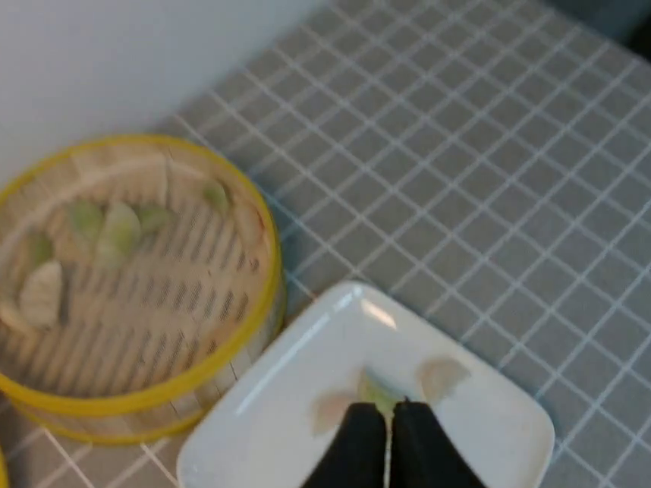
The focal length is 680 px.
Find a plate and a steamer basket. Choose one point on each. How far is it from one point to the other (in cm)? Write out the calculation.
Plate: at (250, 456), depth: about 54.6 cm
Steamer basket: at (114, 394), depth: about 54.3 cm
Gap across the image: about 11.8 cm
Depth gap = 54.6 - 54.3 = 0.3 cm
Straight-line distance = sqrt(gap across the image^2 + depth gap^2) = sqrt(11.8^2 + 0.3^2) = 11.8 cm
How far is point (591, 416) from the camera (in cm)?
57.3
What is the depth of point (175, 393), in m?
0.51
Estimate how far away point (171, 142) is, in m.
0.64
